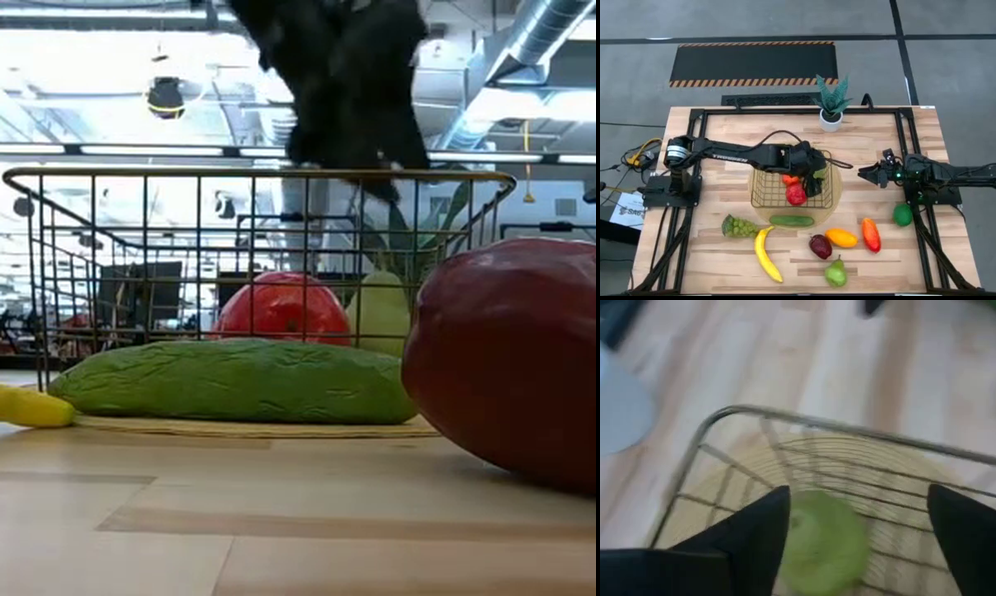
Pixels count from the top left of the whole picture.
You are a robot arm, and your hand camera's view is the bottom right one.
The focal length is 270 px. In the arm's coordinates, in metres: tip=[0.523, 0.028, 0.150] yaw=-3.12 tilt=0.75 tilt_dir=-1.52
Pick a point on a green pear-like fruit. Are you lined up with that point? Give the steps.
Green pear-like fruit: pixel (818, 542)
Where the gripper would land if lowered straight down: (852, 527)
Error right in the picture ≈ -0.022 m
Error up in the picture ≈ -0.013 m
Picture right, in the arm's axes = (cos(yaw), sin(yaw)) = (cos(-3.12), sin(-3.12)) = (-1.000, -0.022)
Picture up, in the arm's axes = (-sin(yaw), cos(yaw)) = (0.022, -1.000)
Move = error right · picture right + error up · picture up = -0.022 · (-1.000, -0.022) + (-0.013) · (0.022, -1.000) = (0.022, 0.013) m
Target = tip + move = (0.523, 0.028) + (0.022, 0.013) = (0.545, 0.041) m
Distance to move = √(0.022² + 0.013²) = 0.026 m
Lined up (within 0.02 m)? 0.026 ≥ 0.02, so no
